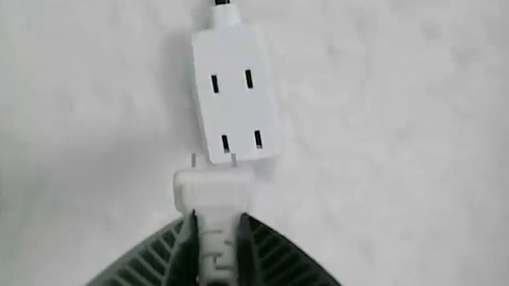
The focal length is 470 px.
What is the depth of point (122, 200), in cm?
20.1
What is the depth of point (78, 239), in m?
0.210
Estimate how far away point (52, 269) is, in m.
0.217
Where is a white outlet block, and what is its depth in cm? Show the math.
Location: (235, 104)
Endpoints: (219, 5), (246, 160)
Span in the image = √((246 − 219)² + (160 − 5)²) = 157 px
Real span ≈ 5.9 cm
Distance = focal length × real span ÷ span in the image = 470 × 5.9 ÷ 157 = 17.7 cm
